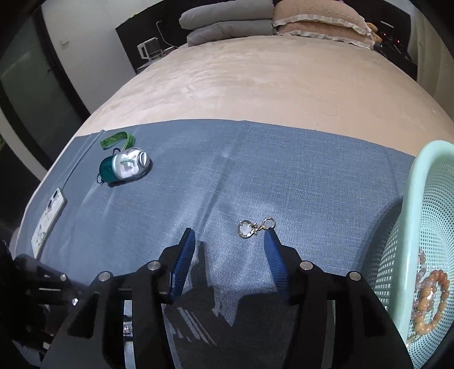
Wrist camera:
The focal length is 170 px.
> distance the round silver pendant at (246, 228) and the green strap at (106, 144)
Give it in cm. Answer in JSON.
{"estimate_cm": 30.2}
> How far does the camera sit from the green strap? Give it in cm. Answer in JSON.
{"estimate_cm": 26.6}
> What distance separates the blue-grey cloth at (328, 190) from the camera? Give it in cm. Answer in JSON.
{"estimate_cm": 13.7}
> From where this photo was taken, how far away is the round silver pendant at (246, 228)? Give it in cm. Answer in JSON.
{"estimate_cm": 13.5}
